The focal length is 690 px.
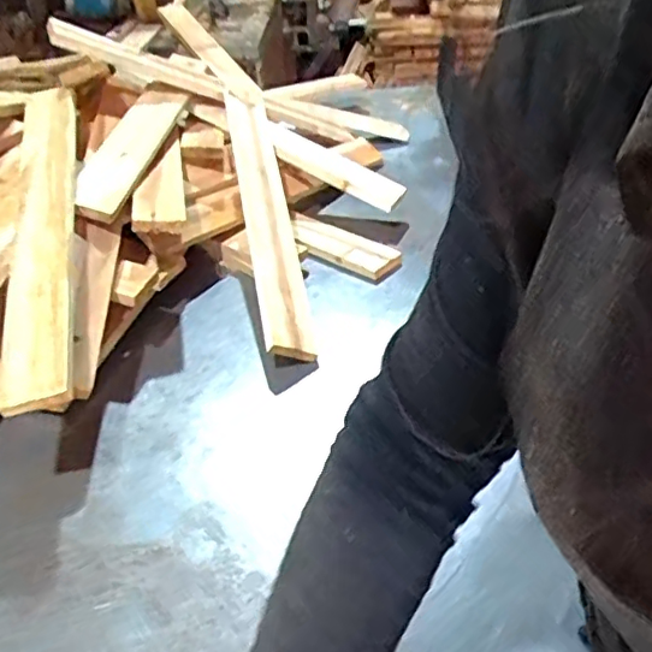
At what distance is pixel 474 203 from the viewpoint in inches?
10.96

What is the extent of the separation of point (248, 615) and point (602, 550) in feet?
1.228

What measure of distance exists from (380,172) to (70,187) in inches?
22.97

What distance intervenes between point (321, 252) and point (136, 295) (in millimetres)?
270

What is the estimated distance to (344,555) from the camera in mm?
345

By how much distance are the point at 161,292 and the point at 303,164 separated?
32.9 centimetres

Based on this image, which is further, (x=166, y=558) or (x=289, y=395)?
(x=289, y=395)

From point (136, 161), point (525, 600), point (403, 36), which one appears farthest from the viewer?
point (403, 36)

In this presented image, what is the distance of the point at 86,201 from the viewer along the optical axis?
789mm

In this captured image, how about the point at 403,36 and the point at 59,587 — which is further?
the point at 403,36

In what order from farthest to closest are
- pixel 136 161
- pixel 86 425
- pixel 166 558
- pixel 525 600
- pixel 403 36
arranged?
1. pixel 403 36
2. pixel 136 161
3. pixel 86 425
4. pixel 166 558
5. pixel 525 600

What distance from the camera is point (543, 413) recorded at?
0.228 m

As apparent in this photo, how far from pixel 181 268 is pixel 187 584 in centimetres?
44.8

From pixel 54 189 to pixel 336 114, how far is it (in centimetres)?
67.6

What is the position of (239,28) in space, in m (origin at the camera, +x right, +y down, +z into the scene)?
(-0.194, -0.670, 1.544)

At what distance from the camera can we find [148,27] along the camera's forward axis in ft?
5.095

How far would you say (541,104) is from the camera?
23.0 centimetres

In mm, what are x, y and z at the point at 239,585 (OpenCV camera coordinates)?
(-69, 207, 548)

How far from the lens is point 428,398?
1.070 ft

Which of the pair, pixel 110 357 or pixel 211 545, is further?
pixel 110 357

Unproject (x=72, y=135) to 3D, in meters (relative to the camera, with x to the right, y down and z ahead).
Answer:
(-0.300, -0.226, 0.812)

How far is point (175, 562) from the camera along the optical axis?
570 millimetres

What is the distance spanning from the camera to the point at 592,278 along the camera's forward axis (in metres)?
0.217
